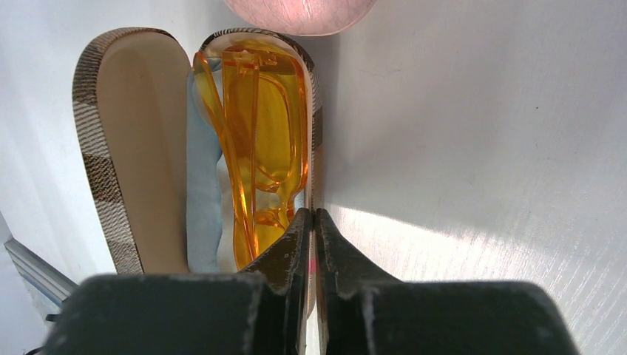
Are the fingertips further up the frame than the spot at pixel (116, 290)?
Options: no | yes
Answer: yes
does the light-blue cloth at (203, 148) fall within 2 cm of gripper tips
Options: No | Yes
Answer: No
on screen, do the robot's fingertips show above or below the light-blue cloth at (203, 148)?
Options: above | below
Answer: below
